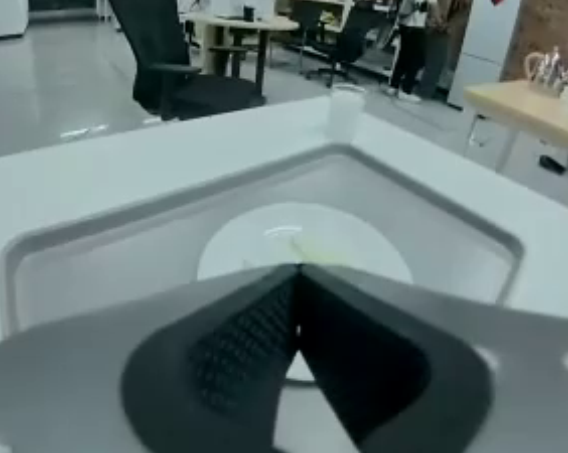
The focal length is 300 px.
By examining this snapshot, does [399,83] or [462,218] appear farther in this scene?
[399,83]

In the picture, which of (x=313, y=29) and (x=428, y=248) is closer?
(x=428, y=248)

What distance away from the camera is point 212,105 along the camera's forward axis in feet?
3.456

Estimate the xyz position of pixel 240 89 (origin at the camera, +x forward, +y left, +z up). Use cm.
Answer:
(124.8, 20.2, 59.9)

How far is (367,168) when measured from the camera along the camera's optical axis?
0.310m

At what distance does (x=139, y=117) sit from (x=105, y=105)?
35.0 cm

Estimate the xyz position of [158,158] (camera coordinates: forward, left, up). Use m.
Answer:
(0.312, 0.137, 0.068)

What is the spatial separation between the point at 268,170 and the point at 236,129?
0.475ft

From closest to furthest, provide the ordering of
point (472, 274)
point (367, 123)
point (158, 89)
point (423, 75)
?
1. point (472, 274)
2. point (367, 123)
3. point (158, 89)
4. point (423, 75)

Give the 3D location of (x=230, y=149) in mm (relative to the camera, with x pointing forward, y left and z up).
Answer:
(344, 63, 87)

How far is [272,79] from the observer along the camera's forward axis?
2.717 metres

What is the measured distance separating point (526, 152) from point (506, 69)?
1023 millimetres

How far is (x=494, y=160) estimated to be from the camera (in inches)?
70.79

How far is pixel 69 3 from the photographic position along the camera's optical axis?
3.547 meters

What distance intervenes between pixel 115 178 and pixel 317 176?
0.196 meters

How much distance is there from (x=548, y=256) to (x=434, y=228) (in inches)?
4.95

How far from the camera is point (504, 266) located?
8.52 inches

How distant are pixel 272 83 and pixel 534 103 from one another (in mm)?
2320

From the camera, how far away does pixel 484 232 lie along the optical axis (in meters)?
0.244

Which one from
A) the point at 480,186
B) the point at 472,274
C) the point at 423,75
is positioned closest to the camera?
the point at 472,274

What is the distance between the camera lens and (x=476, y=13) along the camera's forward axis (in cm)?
195.8

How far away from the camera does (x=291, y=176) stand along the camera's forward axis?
0.280 m

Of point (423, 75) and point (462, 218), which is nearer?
point (462, 218)
